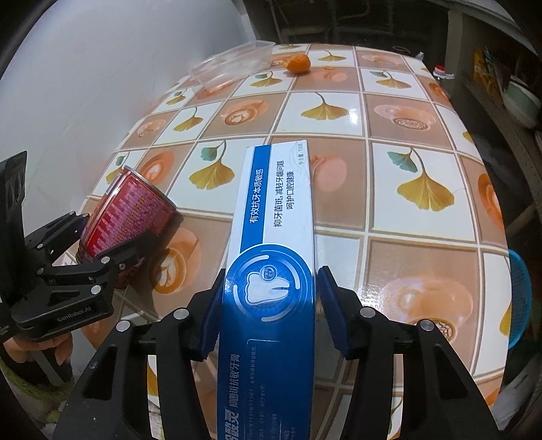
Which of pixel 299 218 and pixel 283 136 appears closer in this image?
pixel 299 218

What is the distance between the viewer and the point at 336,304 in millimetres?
84

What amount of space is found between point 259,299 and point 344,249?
6.7 cm

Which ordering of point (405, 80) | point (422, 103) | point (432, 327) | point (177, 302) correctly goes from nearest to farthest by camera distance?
point (432, 327), point (177, 302), point (422, 103), point (405, 80)

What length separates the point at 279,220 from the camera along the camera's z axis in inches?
4.47

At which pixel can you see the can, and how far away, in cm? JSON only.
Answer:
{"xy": [124, 216], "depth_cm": 12.6}

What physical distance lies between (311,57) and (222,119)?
0.746 ft

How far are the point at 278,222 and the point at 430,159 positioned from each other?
15.4 cm

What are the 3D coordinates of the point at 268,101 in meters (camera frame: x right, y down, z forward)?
(-0.012, -0.160, 0.242)

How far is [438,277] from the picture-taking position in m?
0.104

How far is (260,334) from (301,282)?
3.1cm

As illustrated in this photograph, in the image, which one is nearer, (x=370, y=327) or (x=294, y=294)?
(x=370, y=327)

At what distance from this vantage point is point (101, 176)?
26.2cm

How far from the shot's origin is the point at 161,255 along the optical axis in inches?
6.45

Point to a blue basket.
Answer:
[519, 298]

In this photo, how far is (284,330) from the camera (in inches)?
3.36

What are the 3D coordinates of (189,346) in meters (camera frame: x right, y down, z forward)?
(-0.032, 0.045, 0.062)

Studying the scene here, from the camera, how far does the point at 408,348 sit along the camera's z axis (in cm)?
6.0

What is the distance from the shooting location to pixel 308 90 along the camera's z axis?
0.779 feet
